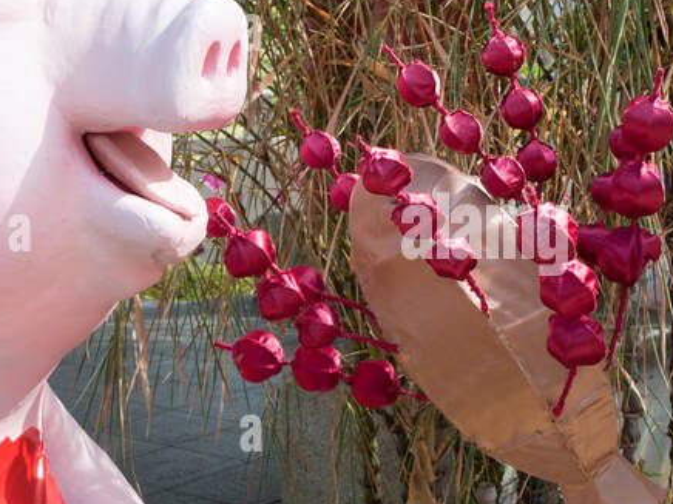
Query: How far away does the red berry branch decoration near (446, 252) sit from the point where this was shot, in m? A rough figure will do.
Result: 2.12 m
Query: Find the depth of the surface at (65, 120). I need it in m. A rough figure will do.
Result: 2.30 m
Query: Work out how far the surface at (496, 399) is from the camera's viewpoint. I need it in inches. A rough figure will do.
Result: 87 in
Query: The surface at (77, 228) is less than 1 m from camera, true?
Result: No
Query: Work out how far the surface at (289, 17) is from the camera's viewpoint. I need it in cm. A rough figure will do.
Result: 380 cm
